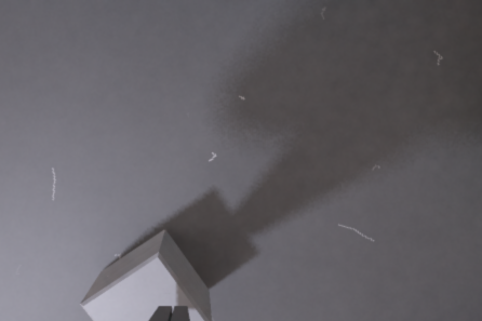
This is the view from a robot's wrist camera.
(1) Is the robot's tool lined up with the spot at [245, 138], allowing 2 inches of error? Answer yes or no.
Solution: no
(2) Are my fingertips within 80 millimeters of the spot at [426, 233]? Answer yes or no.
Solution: no
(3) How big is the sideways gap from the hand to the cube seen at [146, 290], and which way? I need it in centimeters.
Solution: left: 1.0
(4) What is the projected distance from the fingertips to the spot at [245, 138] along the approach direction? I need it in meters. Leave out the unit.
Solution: 0.041
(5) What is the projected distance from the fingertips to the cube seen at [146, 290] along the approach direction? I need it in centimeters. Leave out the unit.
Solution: 0.7
